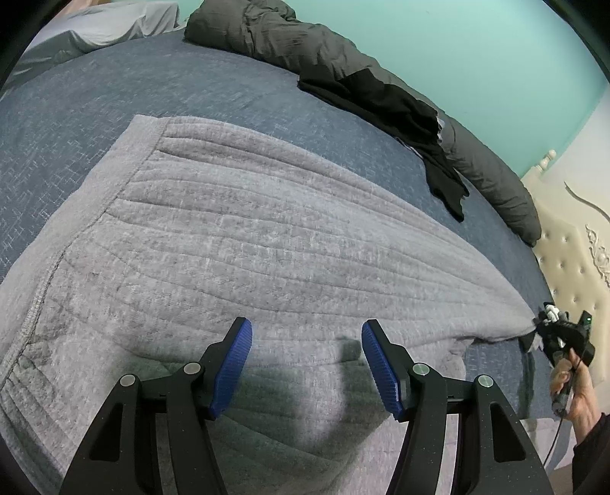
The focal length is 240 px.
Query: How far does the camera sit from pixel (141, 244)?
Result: 4.2 in
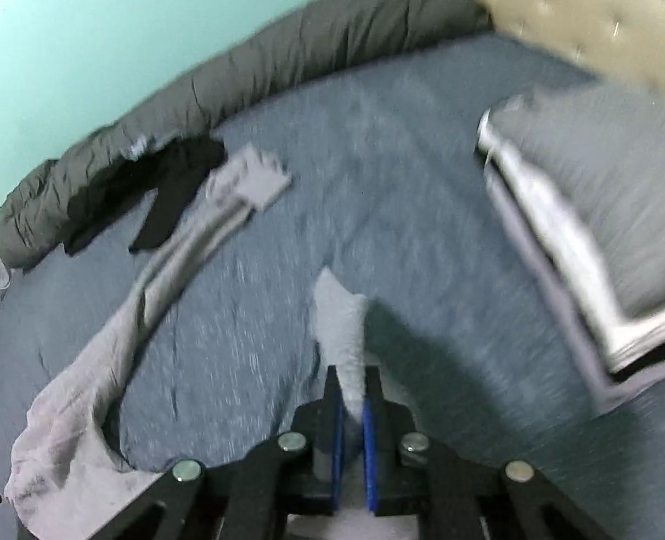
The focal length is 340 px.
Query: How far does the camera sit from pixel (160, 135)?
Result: 29.3 in
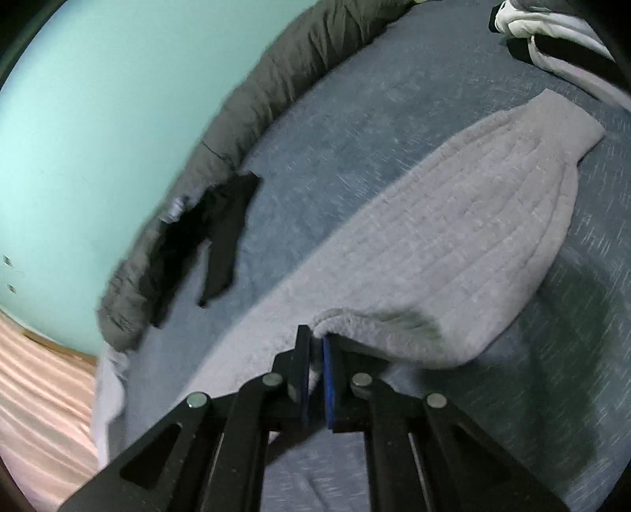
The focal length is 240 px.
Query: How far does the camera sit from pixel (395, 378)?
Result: 5.6 in
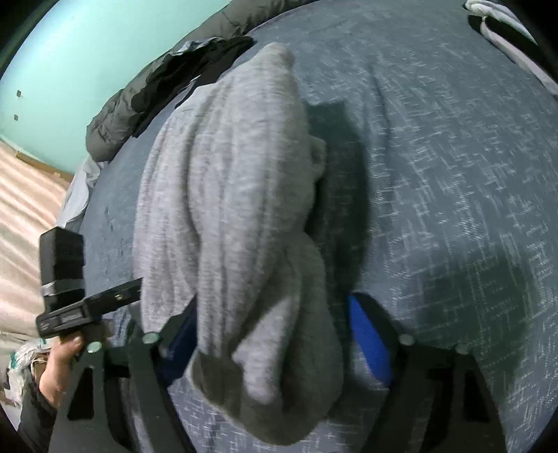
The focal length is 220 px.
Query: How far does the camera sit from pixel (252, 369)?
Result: 3.3 in
